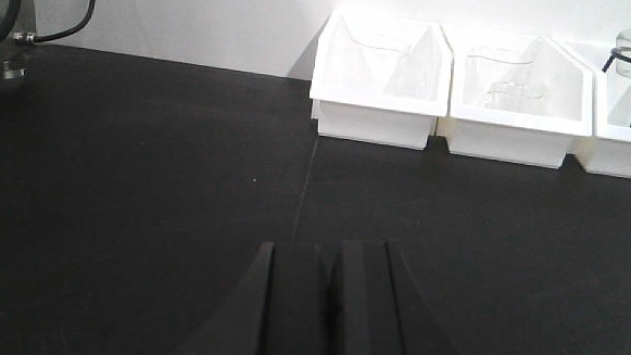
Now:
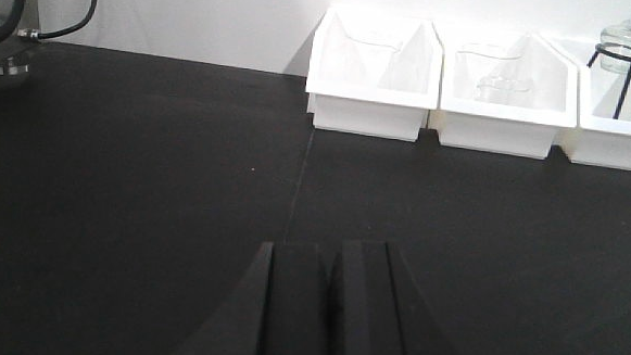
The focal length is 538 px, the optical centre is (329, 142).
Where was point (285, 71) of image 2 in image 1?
[288, 74]
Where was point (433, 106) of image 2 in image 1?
[443, 113]
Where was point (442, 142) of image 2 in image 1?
[452, 151]
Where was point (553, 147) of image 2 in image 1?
[567, 156]
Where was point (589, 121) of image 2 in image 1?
[605, 129]
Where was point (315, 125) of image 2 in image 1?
[319, 132]
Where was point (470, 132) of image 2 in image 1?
[481, 141]
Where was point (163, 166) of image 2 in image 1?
[160, 176]
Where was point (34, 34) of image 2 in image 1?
[30, 37]
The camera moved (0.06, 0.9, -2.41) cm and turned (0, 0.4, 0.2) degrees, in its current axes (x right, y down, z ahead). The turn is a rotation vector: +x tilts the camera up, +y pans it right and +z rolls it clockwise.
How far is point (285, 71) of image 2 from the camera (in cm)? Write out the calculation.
Same point in image 1: (288, 74)
Lens distortion: small
Without the rotation = (288, 74) rotated by (0, -0.4, -0.2) degrees = (284, 74)
Disparity in y = 74 − 71 = 3 px, too small to triangulate
Estimated depth ≈ 84.5 cm
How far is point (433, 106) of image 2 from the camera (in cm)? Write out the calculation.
Same point in image 1: (443, 113)
Lens distortion: small
Without the rotation = (443, 113) rotated by (0, -0.4, -0.2) degrees = (439, 113)
Disparity in y = 113 − 106 = 7 px, too small to triangulate
Estimated depth ≈ 61.3 cm
